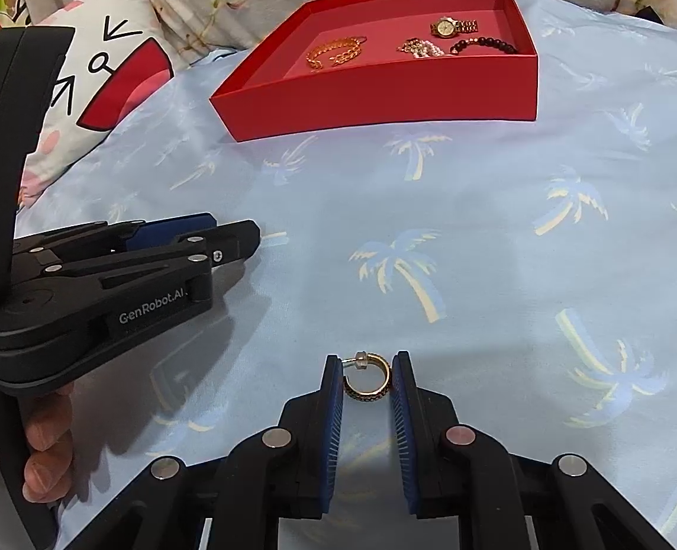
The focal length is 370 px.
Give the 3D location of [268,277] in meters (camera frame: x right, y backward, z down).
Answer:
(-0.034, -0.177, 0.001)

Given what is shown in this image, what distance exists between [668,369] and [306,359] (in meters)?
0.143

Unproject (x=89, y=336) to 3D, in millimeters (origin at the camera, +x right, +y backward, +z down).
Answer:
(-71, -86, 17)

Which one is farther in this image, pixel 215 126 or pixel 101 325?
pixel 215 126

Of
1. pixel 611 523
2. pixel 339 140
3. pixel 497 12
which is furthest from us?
pixel 497 12

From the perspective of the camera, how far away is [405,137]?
22.4 cm

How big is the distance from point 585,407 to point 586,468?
4.8 cm

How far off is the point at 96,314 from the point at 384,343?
10.0 centimetres

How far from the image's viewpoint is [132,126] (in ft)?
1.517

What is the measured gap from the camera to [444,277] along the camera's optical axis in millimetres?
148

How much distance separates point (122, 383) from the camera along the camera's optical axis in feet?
0.520

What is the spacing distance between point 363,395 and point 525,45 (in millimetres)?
252

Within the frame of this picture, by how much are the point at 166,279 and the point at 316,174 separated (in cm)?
14.3

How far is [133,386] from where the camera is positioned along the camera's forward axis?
15.5 cm

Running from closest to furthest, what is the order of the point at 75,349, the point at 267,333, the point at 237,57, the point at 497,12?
the point at 75,349 → the point at 267,333 → the point at 497,12 → the point at 237,57

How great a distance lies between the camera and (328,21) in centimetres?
38.5

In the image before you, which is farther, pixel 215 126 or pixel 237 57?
pixel 237 57

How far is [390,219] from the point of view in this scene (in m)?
0.179

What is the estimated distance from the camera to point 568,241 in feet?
0.460

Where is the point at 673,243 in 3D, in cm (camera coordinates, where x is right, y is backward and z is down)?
(15.8, -11.9, -1.6)

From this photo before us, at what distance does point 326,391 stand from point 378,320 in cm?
5.0

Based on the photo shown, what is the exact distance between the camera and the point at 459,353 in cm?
12.5

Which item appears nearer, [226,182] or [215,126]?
[226,182]
